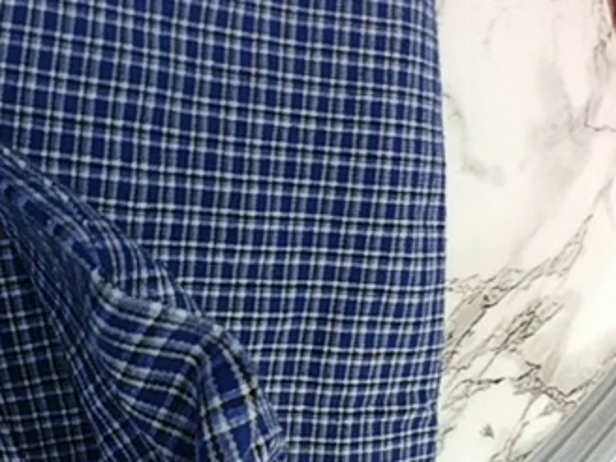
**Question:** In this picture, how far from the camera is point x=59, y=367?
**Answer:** 13.8 centimetres.

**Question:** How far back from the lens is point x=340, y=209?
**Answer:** 16.7 centimetres.

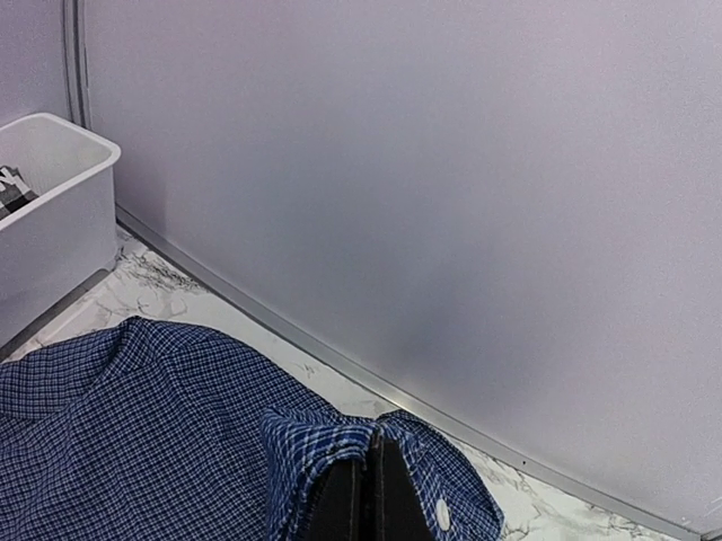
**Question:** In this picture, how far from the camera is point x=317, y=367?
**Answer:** 43.2 centimetres.

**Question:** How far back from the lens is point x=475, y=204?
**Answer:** 29.0 centimetres.

